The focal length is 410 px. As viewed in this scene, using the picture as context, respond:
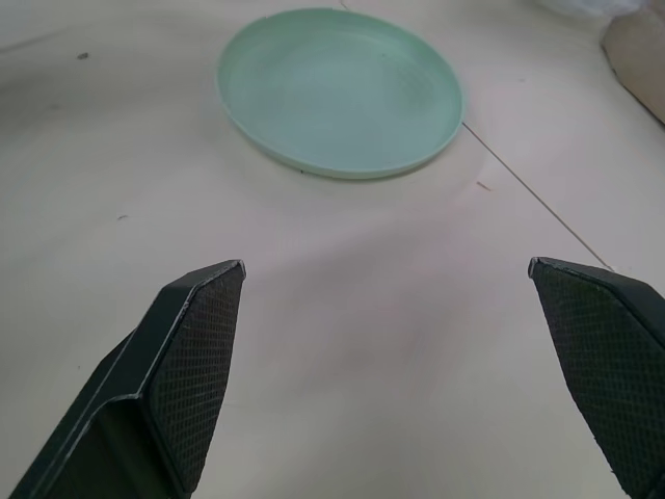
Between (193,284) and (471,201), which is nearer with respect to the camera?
(193,284)

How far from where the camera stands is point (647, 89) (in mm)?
389

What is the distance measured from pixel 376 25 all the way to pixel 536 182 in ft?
0.683

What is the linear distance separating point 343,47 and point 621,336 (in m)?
0.372

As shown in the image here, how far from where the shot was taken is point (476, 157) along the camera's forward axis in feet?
1.103

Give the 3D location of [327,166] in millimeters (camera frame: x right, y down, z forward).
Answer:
(0, -57, 287)

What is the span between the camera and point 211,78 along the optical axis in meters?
0.337

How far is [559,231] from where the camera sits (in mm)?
307

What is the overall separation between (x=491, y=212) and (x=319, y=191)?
5.15 inches

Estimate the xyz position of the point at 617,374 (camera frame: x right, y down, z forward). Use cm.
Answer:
(5.1, 2.2, 7.1)

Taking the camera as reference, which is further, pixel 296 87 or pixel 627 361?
pixel 296 87

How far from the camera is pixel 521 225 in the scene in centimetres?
30.4

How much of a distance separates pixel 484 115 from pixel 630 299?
0.337 m

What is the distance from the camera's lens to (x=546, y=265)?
0.095 meters

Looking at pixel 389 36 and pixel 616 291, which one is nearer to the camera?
pixel 616 291

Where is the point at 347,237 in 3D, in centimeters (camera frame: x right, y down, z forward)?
(1.3, -0.8, 27.1)

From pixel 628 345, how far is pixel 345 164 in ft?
0.812

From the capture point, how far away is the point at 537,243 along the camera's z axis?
296 millimetres

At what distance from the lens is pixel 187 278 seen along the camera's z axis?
8.2 cm

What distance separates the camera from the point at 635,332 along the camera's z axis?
67mm
